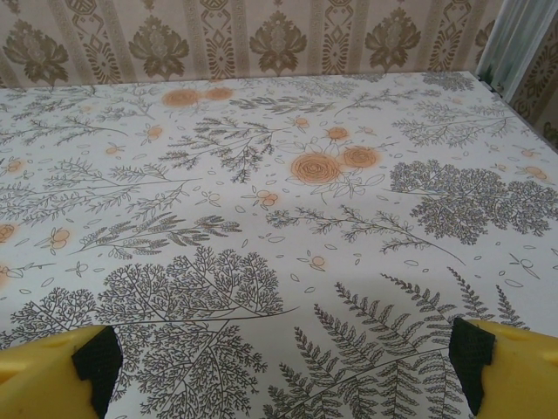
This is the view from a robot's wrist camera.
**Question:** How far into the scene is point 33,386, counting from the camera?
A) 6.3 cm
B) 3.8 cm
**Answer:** A

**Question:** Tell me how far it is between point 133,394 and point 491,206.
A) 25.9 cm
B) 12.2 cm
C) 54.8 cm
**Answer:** A

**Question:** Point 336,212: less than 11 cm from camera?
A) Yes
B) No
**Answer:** B

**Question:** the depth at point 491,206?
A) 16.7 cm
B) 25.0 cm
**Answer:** B

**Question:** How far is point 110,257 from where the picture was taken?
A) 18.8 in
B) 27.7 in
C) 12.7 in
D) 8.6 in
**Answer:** D

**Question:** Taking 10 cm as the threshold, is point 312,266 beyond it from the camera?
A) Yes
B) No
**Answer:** A

